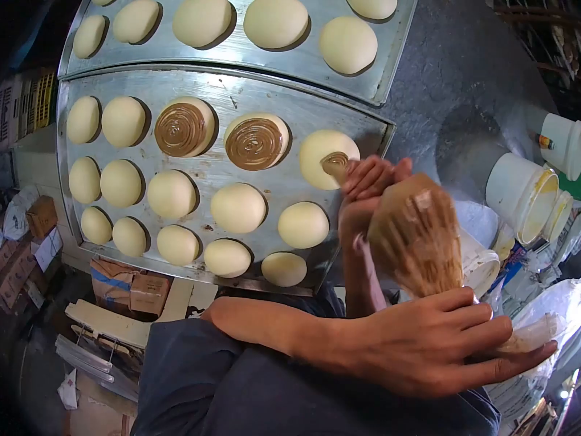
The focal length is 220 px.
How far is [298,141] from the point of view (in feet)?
1.185

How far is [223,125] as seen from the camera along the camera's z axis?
33.7 cm

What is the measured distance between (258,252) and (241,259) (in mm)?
53

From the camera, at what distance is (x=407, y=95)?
32.1 cm

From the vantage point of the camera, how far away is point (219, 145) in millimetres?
352

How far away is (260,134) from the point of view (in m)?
0.302

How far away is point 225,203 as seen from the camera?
0.372 metres

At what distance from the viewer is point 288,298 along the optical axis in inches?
19.36

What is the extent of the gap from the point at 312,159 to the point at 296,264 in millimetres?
221

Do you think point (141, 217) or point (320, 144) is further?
point (141, 217)

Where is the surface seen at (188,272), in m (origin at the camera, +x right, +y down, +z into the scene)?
(-0.248, 0.127, 0.486)

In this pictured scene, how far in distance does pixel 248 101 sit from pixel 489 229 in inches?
30.64

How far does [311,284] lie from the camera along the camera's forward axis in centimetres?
55.9

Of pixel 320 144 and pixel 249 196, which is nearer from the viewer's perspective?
pixel 320 144

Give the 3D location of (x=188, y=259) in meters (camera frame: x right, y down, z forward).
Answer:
(-0.220, 0.087, 0.436)

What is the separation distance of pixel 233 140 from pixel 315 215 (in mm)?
194

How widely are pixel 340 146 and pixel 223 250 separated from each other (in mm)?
296

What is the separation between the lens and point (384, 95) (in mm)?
298

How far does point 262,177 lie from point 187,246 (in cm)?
21.4

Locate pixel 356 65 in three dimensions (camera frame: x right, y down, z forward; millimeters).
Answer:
(94, -236, 273)
